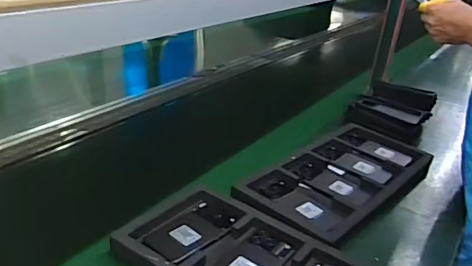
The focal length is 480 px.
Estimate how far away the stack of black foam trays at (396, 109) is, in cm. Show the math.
Endpoints: (348, 106), (422, 133)
Real size ≈ 21.4 cm
Size in the image = sqrt((422 - 348)^2 + (133 - 106)^2) = 79 px
Distance = focal length * real size / size in the image = 480 * 21.4 / 79 = 130.0 cm
